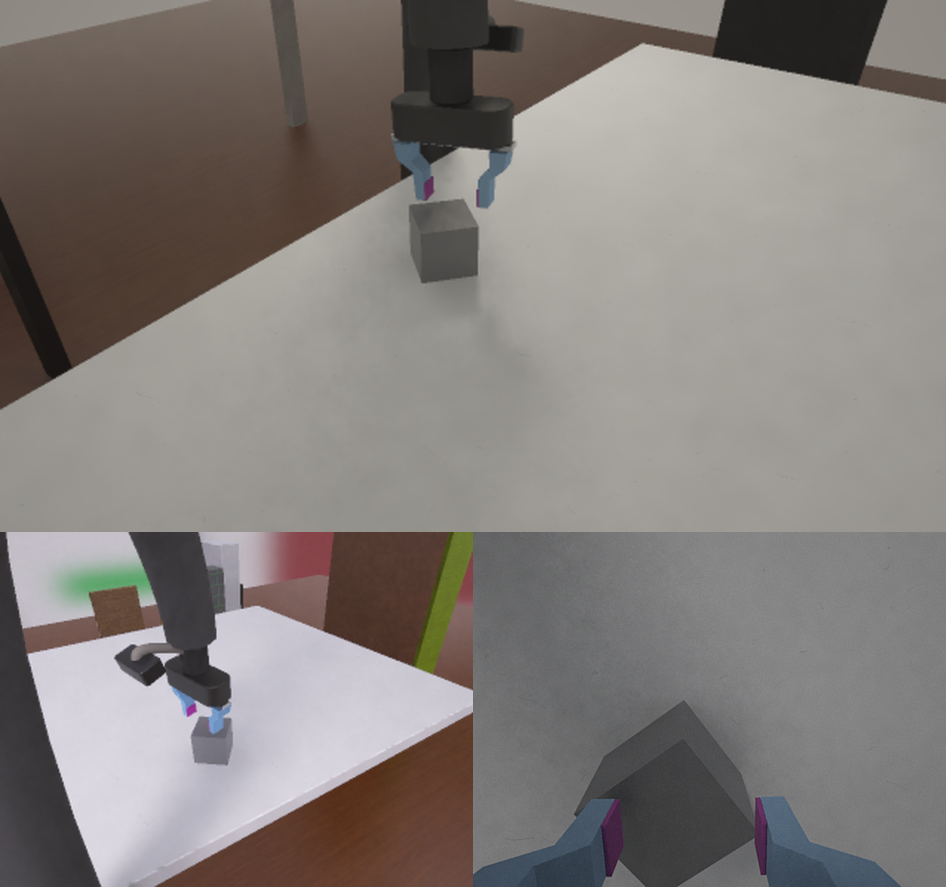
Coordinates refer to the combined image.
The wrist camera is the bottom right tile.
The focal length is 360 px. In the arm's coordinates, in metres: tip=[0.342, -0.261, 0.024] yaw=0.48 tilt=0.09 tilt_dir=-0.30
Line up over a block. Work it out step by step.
Block: pixel (674, 799)
Spot straight below the gripper: (688, 802)
Offset right in the picture ≈ -0.006 m
Offset up in the picture ≈ 0.002 m
Picture right, in the arm's axes = (cos(yaw), sin(yaw)) = (cos(0.48), sin(0.48)) = (0.887, 0.462)
Picture up, in the arm's axes = (-sin(yaw), cos(yaw)) = (-0.462, 0.887)
Move = offset right × picture right + offset up × picture up = -0.006 × (0.887, 0.462) + 0.002 × (-0.462, 0.887) = (-0.006, -0.001) m
Target = tip + move = (0.342, -0.261) + (-0.006, -0.001) = (0.336, -0.262) m
Length of the move = √((-0.006)² + (-0.001)²) = 0.006 m
Lined up to begin with (within 0.02 m)? 0.006 < 0.02, so yes
